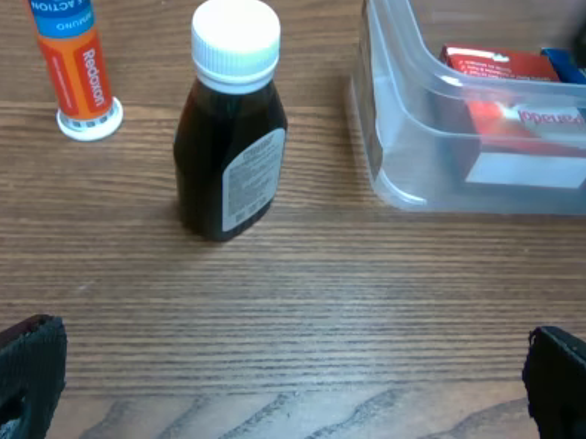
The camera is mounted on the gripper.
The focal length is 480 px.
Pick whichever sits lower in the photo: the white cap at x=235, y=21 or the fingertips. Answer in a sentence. In the photo, the fingertips appear lower than the white cap at x=235, y=21.
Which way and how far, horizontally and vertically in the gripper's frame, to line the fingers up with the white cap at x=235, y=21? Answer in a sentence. To center the white cap at x=235, y=21 on the tool axis, the gripper moves 0.8 inches to the left and 1.9 inches up.
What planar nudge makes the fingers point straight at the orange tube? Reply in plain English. 4.0 inches to the left and 1.0 inches up to line up with the orange tube.
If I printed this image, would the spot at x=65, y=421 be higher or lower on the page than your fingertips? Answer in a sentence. The spot at x=65, y=421 is lower in the image.
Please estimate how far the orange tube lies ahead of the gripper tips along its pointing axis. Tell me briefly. Around 5.8 inches to go.
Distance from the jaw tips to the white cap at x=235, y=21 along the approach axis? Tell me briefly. About 3.6 inches.
